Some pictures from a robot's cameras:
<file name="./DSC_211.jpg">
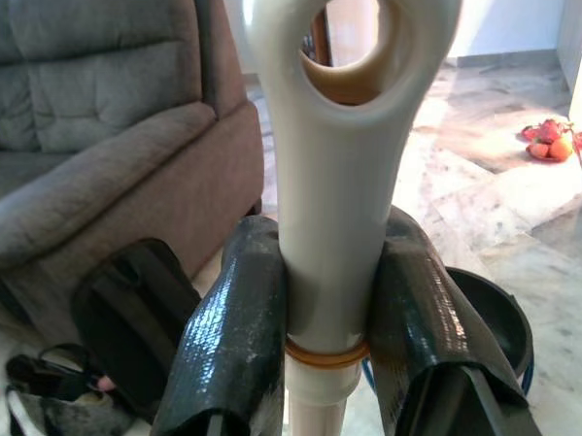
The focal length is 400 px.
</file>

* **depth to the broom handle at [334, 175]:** 0.06 m
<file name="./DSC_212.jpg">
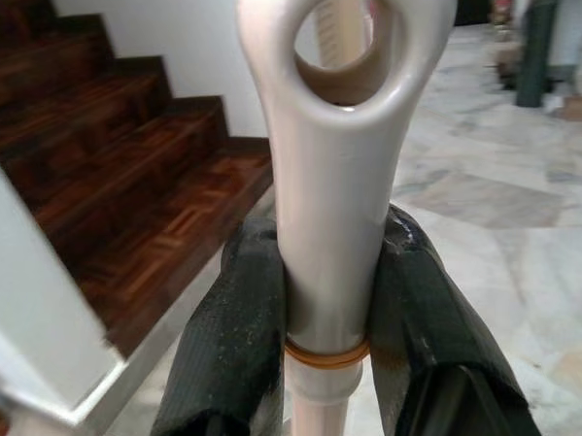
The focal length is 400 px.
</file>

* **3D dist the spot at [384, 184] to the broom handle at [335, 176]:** 0.01 m
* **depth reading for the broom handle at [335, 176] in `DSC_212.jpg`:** 0.06 m
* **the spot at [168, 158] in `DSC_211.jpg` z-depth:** 0.99 m
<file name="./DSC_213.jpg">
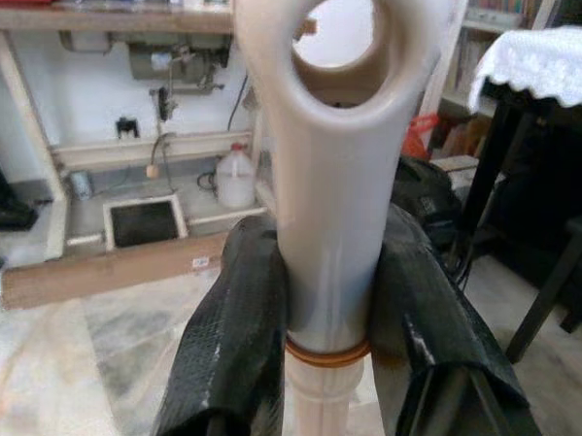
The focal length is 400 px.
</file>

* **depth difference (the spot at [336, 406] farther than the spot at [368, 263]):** 0.04 m
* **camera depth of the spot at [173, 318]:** 1.11 m
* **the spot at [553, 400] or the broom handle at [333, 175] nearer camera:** the broom handle at [333, 175]
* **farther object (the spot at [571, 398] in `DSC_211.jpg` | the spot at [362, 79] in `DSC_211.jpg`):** the spot at [571, 398] in `DSC_211.jpg`
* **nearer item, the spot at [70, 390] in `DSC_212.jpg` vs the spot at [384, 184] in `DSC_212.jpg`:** the spot at [384, 184] in `DSC_212.jpg`
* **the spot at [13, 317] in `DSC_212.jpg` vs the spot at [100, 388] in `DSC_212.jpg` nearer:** the spot at [13, 317] in `DSC_212.jpg`
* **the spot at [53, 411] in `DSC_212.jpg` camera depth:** 0.96 m
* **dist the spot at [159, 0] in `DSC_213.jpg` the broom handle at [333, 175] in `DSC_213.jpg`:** 1.30 m
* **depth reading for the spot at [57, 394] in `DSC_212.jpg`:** 0.86 m
